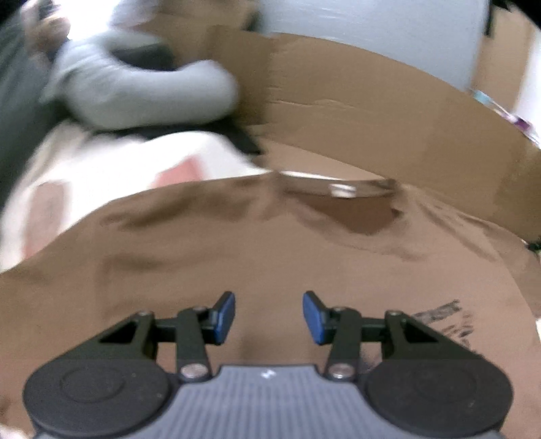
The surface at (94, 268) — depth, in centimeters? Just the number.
16.6
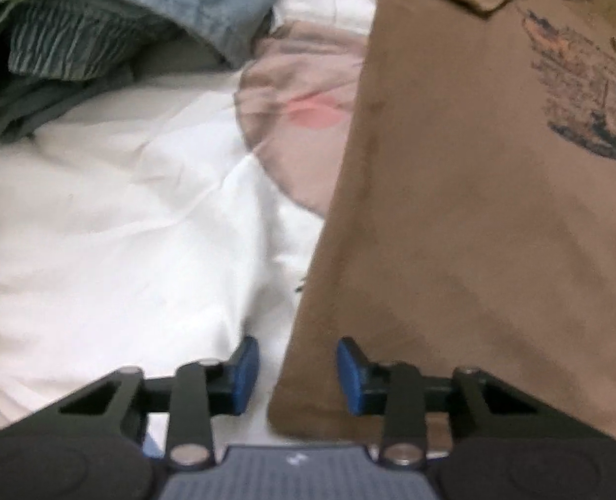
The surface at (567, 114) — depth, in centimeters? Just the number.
24.1
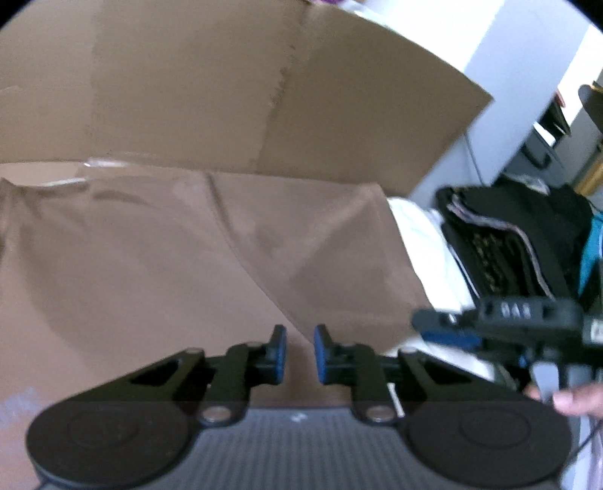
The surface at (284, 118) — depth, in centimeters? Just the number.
25.7
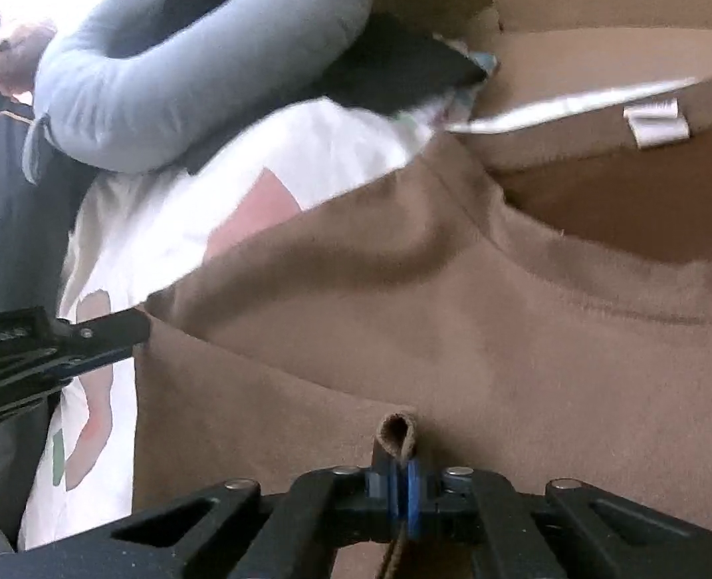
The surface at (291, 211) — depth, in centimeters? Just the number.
25.0
